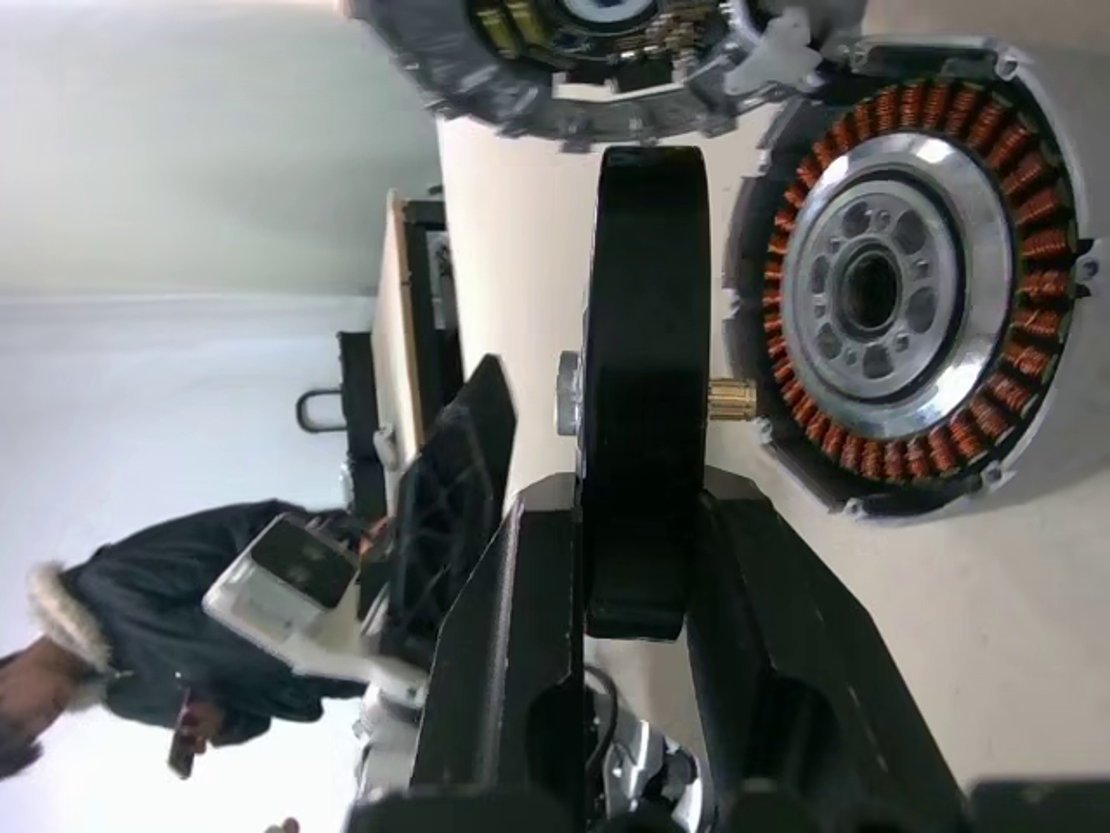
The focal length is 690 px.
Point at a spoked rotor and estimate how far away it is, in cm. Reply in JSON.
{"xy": [646, 391], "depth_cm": 8.2}
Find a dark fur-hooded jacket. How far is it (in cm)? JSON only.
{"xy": [104, 644], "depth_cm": 100.9}
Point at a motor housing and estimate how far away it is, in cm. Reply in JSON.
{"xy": [894, 287], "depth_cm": 14.2}
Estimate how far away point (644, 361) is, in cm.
8.2
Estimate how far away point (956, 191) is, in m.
0.124
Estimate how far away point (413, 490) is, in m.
0.203
